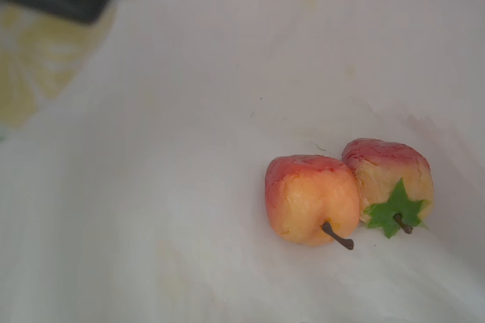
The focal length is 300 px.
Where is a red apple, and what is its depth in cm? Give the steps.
Location: (312, 186)
Endpoints: (264, 196), (359, 204)
Size in the image = sqrt((359 - 264)^2 + (204 - 196)^2) = 95 px
True size: about 5.6 cm
Depth = focal length * true size / size in the image = 300 * 5.6 / 95 = 17.7 cm
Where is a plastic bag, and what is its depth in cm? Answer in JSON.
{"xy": [1, 286], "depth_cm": 17.7}
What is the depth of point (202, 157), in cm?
24.1
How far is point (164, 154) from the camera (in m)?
0.241
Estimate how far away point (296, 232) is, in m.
0.180
